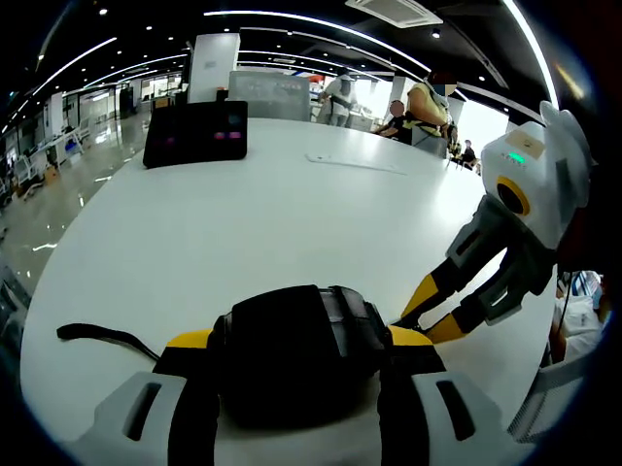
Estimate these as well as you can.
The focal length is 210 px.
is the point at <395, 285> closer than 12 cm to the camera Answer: No.
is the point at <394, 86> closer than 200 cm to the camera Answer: No.
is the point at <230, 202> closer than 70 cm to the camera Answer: Yes.
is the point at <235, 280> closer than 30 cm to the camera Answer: Yes.
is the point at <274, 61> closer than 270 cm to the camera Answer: No.
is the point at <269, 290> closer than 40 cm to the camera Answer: Yes.
